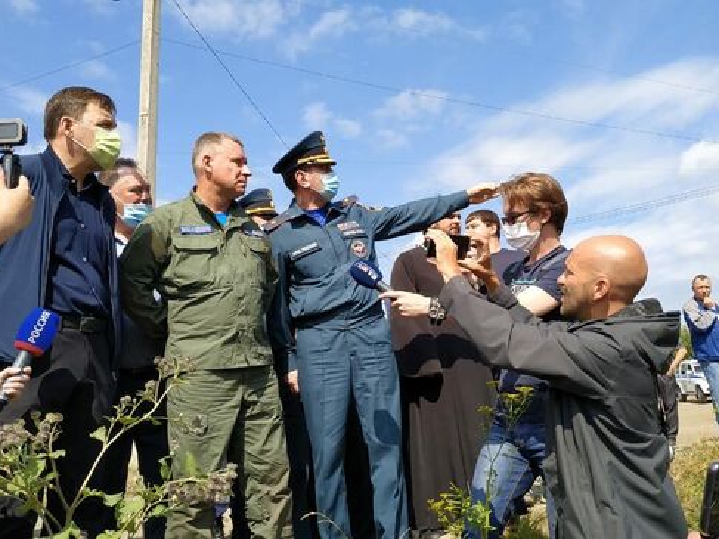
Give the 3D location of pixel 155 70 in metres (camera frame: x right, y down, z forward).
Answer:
(-2.83, -2.77, 9.65)

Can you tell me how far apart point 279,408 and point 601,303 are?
1882mm

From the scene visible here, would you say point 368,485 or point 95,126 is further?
point 368,485

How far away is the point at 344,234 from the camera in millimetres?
4409

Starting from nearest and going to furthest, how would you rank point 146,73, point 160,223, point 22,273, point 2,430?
point 2,430
point 22,273
point 160,223
point 146,73

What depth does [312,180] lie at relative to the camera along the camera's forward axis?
178 inches

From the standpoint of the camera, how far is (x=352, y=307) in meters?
4.16

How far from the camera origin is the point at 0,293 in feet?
9.34

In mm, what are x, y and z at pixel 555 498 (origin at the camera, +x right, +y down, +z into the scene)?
(674, 786, 2401)

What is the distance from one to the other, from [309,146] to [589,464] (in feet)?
9.65

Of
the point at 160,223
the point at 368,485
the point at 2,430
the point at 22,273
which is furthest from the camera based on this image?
the point at 368,485

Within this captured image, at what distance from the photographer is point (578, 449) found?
7.63 feet

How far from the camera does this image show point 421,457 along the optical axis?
15.5 feet

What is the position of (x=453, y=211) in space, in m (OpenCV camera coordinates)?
(0.62, -0.38, 4.60)

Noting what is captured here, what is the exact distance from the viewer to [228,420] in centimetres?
346

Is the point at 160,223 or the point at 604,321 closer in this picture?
the point at 604,321

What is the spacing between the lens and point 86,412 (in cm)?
295

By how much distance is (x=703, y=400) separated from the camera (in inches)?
699

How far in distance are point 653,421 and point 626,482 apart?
0.24 metres

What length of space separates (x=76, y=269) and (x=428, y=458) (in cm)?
273

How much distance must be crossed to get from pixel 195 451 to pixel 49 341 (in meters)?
1.19

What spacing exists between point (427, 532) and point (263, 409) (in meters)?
1.72

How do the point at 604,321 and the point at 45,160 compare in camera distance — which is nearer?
the point at 604,321
